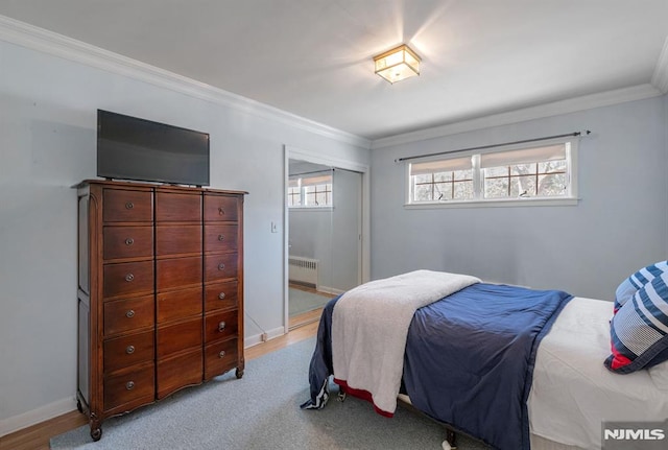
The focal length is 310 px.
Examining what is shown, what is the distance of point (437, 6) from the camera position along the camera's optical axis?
1708mm

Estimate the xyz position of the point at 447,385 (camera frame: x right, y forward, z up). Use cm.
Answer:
(61, 166, -87)

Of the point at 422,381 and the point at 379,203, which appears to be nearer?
the point at 422,381

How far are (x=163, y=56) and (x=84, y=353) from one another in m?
2.15

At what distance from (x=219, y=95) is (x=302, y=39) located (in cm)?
122

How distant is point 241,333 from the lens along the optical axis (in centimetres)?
255

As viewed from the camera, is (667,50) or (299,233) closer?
(667,50)

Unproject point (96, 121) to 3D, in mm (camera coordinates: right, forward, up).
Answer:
(-1710, 2213, 744)

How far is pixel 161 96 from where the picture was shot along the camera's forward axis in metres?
2.55

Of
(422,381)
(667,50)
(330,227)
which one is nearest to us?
(422,381)

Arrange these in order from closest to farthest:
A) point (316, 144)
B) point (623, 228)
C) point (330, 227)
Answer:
1. point (623, 228)
2. point (316, 144)
3. point (330, 227)

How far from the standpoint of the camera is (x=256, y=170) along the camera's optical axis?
3236 mm

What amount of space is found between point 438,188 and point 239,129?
2609 mm

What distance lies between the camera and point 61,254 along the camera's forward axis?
2.08m

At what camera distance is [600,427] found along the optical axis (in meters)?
1.28

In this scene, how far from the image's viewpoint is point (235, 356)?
98.5 inches

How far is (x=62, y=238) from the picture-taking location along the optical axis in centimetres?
209

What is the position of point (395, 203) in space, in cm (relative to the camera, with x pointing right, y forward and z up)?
(88, 443, 32)

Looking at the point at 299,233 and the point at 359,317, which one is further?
the point at 299,233

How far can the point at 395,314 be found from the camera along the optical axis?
1895 mm

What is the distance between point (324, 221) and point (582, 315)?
3.22 metres

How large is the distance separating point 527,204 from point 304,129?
8.74ft

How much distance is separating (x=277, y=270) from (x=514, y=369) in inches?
98.1
